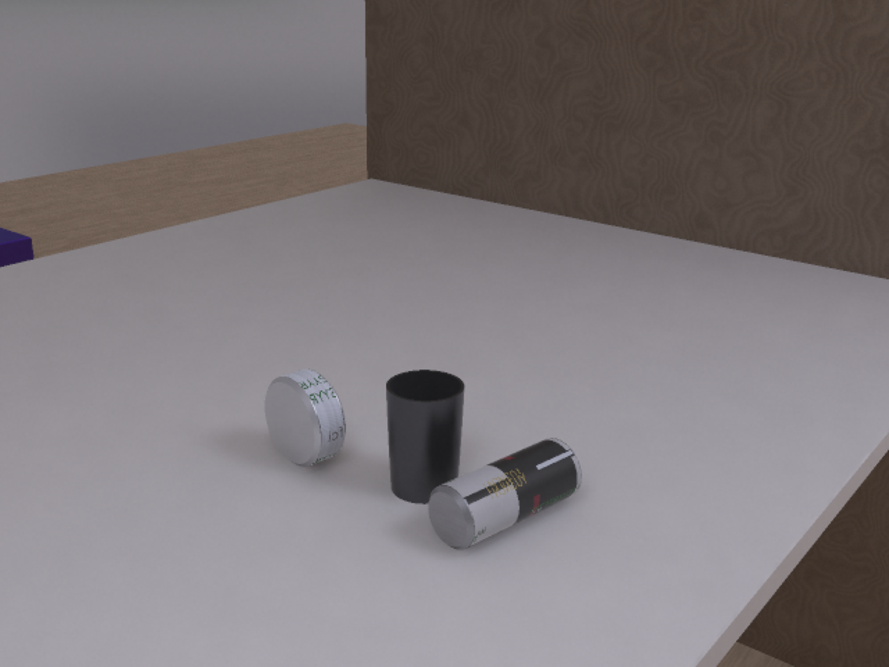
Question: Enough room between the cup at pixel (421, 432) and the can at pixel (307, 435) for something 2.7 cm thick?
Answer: Yes.

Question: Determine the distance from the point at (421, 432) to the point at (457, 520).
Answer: 8.8 cm.

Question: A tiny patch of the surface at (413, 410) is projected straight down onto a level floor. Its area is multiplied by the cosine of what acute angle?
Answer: 88 degrees.

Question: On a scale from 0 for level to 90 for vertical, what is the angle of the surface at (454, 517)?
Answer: 90 degrees.

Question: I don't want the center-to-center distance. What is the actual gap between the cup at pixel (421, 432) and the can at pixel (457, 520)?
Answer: 2.7 cm.

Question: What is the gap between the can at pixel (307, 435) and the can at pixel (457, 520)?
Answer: 12.6 cm.

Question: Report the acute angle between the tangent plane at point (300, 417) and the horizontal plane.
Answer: 90 degrees.

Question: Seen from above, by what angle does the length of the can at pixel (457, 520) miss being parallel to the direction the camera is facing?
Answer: 48 degrees.

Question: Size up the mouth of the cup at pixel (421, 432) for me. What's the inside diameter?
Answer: 6.1 cm.

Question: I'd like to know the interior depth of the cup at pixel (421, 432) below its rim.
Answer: 9.5 cm.

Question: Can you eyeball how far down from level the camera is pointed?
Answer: 21 degrees.

